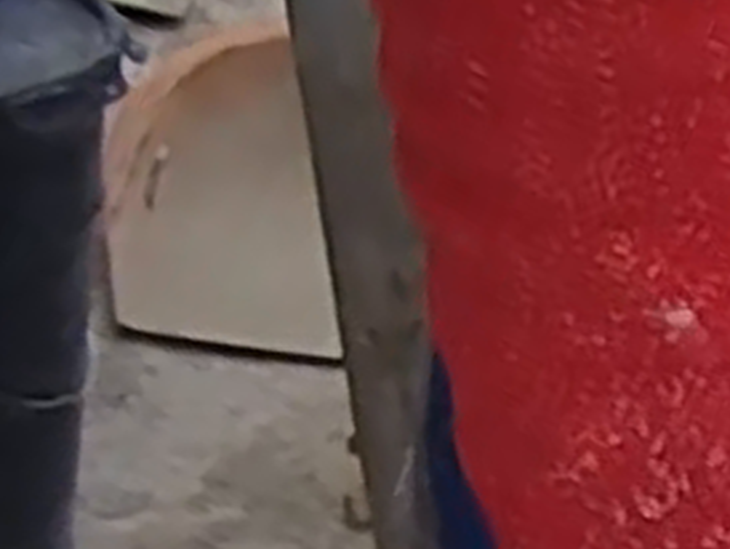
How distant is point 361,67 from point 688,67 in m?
0.48

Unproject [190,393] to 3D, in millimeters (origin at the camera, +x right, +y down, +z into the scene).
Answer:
(-140, 95, 1331)

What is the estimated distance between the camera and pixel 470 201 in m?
0.26

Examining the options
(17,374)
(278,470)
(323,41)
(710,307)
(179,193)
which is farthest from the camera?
(179,193)

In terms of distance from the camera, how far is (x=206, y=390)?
1.34m

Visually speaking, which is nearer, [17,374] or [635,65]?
[635,65]

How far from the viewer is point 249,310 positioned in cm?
165.0

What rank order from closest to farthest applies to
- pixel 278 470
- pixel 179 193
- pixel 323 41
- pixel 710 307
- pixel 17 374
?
pixel 710 307 < pixel 323 41 < pixel 17 374 < pixel 278 470 < pixel 179 193

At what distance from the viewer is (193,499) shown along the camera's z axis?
1187 mm

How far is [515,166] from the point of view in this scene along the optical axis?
252 mm

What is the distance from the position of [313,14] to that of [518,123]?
46.5 centimetres

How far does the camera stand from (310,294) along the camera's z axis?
1.70m

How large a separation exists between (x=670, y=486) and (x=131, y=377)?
1.14m

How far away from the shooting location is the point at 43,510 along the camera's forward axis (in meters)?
1.01

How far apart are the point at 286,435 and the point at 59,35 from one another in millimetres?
408

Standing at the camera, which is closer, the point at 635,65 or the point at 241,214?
the point at 635,65

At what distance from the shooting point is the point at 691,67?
244 mm

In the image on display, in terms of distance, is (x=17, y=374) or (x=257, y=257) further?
(x=257, y=257)

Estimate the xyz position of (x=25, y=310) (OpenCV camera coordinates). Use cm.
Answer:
(-18.8, 2.0, 90.9)

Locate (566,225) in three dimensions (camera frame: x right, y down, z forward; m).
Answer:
(0.029, -0.007, 0.247)

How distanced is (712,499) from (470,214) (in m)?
0.06

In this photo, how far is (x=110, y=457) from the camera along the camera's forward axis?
121.9 cm
